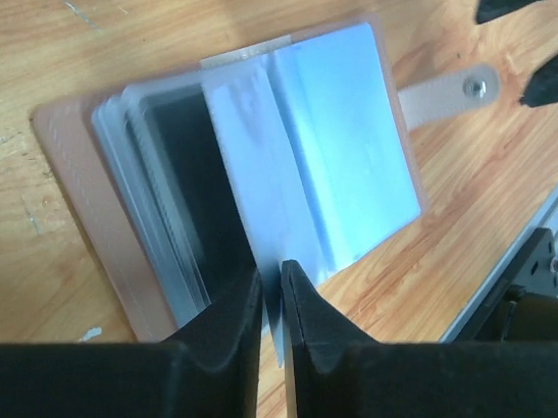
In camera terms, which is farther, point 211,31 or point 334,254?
point 334,254

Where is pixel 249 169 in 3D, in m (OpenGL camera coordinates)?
(-0.010, 0.013, -0.150)

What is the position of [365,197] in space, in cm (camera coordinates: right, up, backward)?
(4.0, 0.5, -20.3)

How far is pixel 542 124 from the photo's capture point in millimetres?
364

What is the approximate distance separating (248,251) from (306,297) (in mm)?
61

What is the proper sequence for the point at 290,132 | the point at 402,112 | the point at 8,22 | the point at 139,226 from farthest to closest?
1. the point at 402,112
2. the point at 290,132
3. the point at 139,226
4. the point at 8,22

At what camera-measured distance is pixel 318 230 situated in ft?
0.61

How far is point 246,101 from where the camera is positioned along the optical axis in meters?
0.15

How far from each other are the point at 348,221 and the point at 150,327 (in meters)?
0.09

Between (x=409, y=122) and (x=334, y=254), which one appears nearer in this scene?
(x=334, y=254)

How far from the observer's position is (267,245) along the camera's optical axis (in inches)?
5.86

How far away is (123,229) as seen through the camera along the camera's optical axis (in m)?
0.14

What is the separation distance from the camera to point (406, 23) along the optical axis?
235 millimetres

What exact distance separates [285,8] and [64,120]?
0.10m

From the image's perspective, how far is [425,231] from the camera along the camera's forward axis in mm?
257

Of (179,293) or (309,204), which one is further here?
(309,204)

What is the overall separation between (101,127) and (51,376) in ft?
0.38

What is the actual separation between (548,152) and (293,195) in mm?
307

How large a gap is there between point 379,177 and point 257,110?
0.08 meters

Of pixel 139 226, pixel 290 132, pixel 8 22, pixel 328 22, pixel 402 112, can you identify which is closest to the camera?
pixel 8 22

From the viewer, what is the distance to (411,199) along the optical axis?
22.7 centimetres

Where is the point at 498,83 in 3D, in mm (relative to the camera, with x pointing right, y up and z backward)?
(151, 87, -303)

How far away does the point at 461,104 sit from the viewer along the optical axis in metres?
0.27
